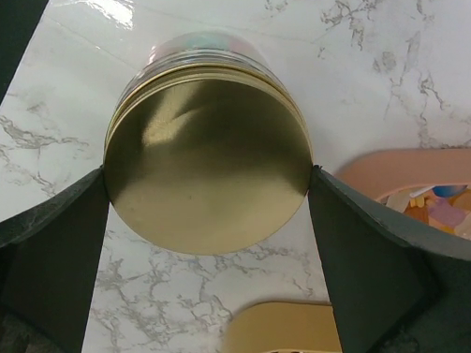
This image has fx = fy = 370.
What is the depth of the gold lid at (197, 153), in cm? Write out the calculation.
Actual size ≈ 8.4 cm
Endpoints: (120, 215), (284, 86)
Size in the image = √((284 - 120)² + (215 - 86)²) = 209 px
Distance from the camera = focal length × actual size / size in the image = 370 × 8.4 / 209 = 14.9 cm
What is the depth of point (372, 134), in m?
0.225
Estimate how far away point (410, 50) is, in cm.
20.3
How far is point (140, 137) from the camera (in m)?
0.133
